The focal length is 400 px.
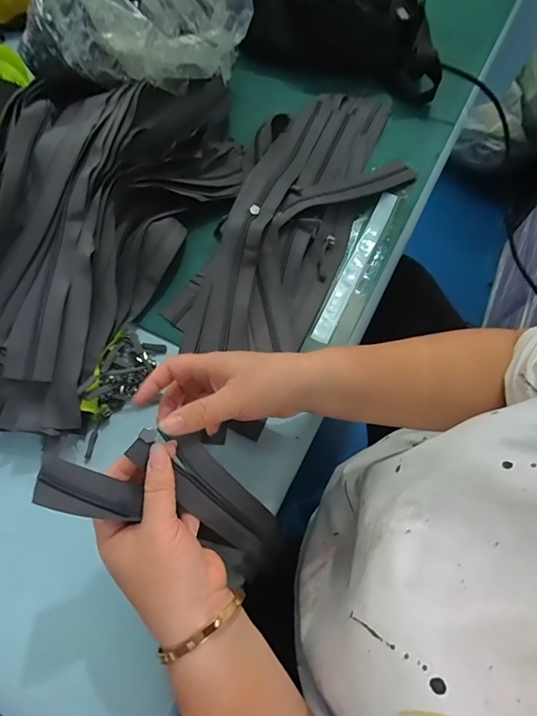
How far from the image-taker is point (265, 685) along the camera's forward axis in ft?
0.876

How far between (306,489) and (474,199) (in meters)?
1.229

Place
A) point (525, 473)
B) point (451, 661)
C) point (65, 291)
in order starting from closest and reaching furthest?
point (451, 661) → point (525, 473) → point (65, 291)

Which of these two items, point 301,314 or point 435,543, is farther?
point 301,314

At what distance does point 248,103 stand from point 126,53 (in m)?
0.174

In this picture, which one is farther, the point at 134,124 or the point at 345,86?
the point at 345,86

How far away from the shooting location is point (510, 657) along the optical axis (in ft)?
0.589

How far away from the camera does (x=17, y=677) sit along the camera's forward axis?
313mm

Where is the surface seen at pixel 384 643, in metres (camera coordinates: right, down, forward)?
(0.060, 0.149, 0.209)

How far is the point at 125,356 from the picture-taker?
41.5 cm

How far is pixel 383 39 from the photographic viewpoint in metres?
0.521

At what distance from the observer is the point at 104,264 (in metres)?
0.403

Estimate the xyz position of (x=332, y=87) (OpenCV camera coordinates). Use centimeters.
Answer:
(8.5, -36.1, 54.7)

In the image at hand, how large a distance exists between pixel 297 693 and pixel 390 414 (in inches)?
8.65

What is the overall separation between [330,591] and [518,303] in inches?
39.40

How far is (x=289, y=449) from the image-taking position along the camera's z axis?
382 mm

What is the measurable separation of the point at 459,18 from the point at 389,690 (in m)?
1.296

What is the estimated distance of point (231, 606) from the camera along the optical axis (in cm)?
26.1

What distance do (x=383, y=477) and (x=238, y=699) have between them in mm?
176

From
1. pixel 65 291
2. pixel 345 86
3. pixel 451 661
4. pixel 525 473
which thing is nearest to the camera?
pixel 451 661

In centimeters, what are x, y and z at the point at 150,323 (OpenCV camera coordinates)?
(-12.6, -3.6, 43.2)

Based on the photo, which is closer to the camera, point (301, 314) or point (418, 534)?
point (418, 534)

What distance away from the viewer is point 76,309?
0.382 m
